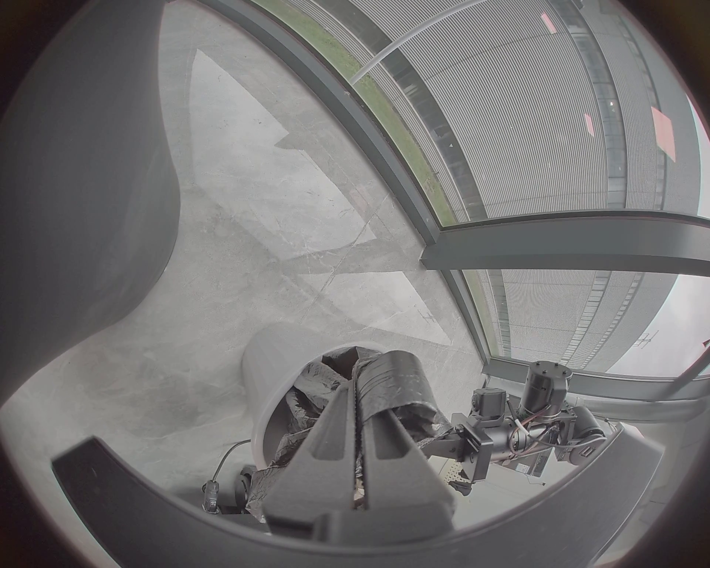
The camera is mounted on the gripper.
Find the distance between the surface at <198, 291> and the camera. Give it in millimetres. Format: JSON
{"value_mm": 285}
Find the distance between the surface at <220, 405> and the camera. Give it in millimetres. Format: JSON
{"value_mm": 303}
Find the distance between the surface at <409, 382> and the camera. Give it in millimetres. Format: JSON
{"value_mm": 70}
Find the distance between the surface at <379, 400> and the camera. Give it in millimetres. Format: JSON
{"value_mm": 67}
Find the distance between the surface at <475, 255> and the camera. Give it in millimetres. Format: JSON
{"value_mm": 552}
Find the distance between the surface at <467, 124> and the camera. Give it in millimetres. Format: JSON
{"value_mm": 360}
